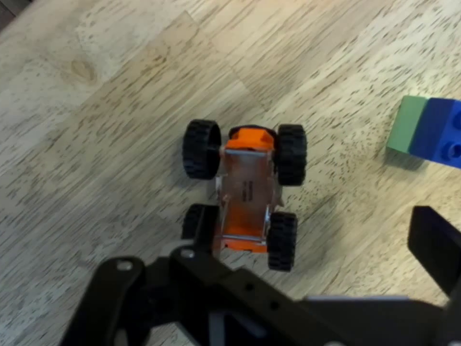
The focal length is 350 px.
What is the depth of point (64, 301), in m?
0.194
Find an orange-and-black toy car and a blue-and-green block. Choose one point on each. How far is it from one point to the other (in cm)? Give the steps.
Orange-and-black toy car: at (247, 197), depth ≈ 16.5 cm
Blue-and-green block: at (449, 129), depth ≈ 17.2 cm
Difference in the image plane ≈ 10.3 cm
Depth difference = 17.2 − 16.5 = 0.7 cm
Total distance = √(difference in the image plane² + depth difference²) = √(10.3² + 0.7²) = 10.3 cm
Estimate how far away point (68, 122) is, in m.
0.169
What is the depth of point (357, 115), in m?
0.203
